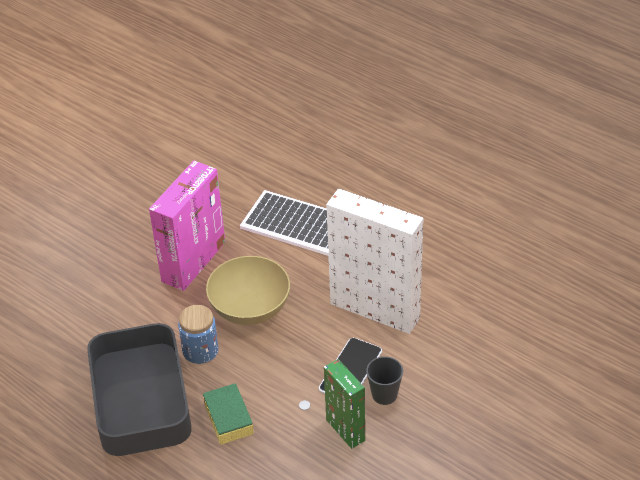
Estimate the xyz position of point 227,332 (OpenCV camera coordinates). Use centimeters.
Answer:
(-20.1, 20.1, 293.0)

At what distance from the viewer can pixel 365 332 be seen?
2.917 m

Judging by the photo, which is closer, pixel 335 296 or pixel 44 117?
pixel 335 296

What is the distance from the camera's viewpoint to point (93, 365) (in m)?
2.855

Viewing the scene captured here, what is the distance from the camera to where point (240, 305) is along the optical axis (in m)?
2.978

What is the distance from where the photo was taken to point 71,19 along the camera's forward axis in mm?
3750

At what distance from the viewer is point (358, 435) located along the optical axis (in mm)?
2687

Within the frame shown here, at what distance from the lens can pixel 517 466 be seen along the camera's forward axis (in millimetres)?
2662

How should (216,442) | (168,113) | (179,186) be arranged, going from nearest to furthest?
(216,442), (179,186), (168,113)

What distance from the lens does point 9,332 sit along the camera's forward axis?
295.0cm

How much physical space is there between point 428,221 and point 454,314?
0.961ft

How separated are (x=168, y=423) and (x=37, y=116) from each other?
3.514ft

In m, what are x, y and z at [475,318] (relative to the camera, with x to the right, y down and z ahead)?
(0.339, 0.171, 2.935)

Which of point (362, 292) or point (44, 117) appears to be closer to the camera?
point (362, 292)

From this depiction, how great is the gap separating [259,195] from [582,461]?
1028 millimetres

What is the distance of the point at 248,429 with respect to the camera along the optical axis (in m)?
2.718

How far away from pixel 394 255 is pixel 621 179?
29.88 inches

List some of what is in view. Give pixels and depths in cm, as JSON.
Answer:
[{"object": "sponge", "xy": [228, 413], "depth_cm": 272.7}, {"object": "cup", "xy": [384, 379], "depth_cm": 280.1}]
